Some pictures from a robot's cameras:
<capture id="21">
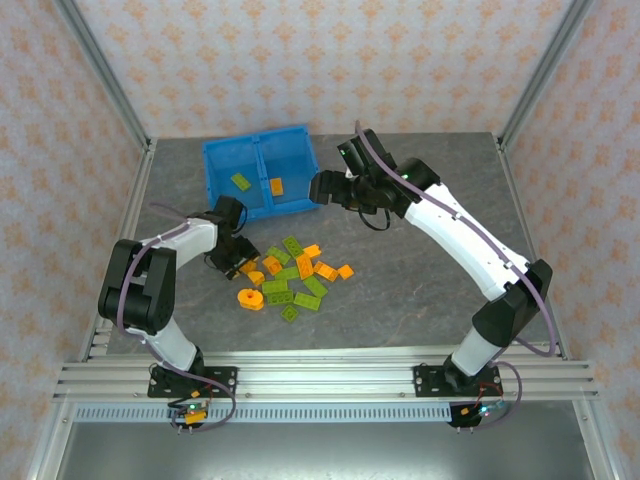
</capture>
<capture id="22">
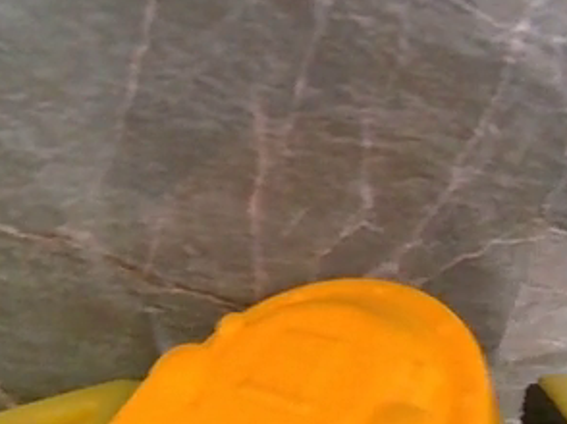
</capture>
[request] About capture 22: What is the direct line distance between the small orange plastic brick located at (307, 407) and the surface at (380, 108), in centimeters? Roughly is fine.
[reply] 3 centimeters
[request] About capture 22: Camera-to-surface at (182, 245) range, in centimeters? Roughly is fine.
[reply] 8 centimeters
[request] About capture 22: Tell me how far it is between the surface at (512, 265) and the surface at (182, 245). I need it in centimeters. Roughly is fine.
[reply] 4 centimeters
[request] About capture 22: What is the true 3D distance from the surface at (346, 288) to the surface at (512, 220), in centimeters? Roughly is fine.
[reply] 2 centimeters
